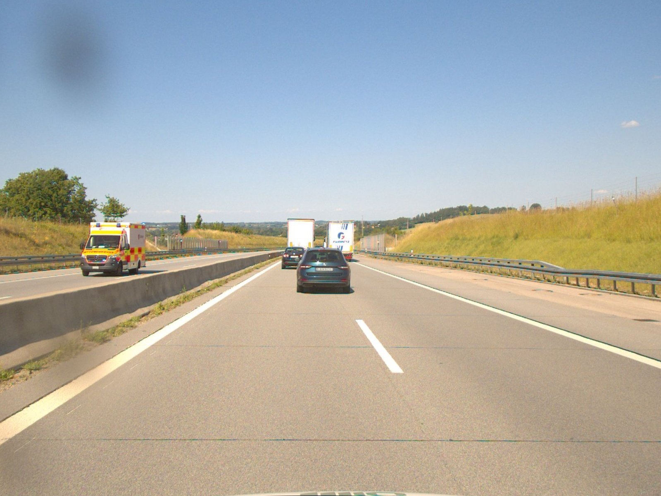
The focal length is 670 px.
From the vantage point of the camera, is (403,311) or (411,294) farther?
(411,294)

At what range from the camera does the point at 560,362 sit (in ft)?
30.0

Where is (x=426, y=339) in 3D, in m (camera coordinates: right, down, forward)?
(1.59, 1.45, 11.06)

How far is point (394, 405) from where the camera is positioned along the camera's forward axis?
258 inches

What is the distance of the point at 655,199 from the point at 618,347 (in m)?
24.9

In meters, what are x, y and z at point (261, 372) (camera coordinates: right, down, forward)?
(-0.85, 1.45, 8.17)

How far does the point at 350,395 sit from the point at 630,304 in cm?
1483

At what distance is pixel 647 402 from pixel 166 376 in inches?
206

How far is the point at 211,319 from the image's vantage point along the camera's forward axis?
13.9 m

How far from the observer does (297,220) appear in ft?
209

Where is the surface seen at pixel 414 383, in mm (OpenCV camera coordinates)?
(967, 1476, 7658)

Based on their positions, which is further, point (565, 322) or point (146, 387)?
point (565, 322)

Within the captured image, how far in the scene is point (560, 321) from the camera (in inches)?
558

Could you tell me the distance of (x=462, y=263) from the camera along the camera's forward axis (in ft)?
155

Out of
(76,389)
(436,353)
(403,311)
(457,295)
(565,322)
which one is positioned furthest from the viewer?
(457,295)

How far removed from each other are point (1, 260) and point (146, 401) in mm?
36441

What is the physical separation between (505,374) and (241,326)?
586 cm

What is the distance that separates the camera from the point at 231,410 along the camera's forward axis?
6182mm

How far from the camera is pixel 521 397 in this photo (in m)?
6.88

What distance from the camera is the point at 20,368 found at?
26.6 feet

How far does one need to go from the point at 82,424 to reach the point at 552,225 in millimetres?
40219

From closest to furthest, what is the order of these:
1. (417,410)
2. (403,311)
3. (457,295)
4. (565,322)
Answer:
(417,410)
(565,322)
(403,311)
(457,295)

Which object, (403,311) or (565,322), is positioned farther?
(403,311)
